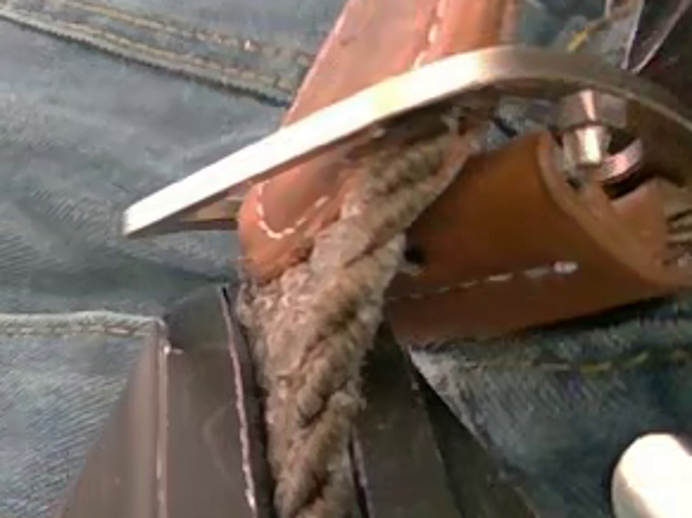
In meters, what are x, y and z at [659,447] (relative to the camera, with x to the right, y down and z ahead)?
(0.031, 0.019, 0.102)

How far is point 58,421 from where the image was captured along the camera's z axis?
138 mm

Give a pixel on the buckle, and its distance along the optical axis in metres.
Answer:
[422,100], 0.070 metres

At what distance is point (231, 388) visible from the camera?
0.225 feet

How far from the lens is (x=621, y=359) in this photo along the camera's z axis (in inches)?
4.24

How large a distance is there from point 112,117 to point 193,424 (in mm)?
127

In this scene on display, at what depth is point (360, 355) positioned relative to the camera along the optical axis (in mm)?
70

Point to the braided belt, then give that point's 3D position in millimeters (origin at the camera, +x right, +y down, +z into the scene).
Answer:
(324, 312), at (-2, 4, 68)

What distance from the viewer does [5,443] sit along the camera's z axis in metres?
0.14

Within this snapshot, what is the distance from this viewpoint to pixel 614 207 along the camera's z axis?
0.294ft

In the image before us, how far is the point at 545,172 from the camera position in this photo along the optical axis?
0.274 ft

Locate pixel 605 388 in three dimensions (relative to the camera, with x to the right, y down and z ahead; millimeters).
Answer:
(28, 14, 108)

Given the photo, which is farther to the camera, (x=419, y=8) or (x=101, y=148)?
(x=101, y=148)

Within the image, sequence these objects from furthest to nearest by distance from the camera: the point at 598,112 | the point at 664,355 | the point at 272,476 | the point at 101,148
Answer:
1. the point at 101,148
2. the point at 664,355
3. the point at 598,112
4. the point at 272,476

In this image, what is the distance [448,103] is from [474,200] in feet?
0.05

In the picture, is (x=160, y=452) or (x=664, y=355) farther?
(x=664, y=355)

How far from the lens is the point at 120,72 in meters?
0.19

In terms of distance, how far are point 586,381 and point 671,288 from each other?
0.02 metres
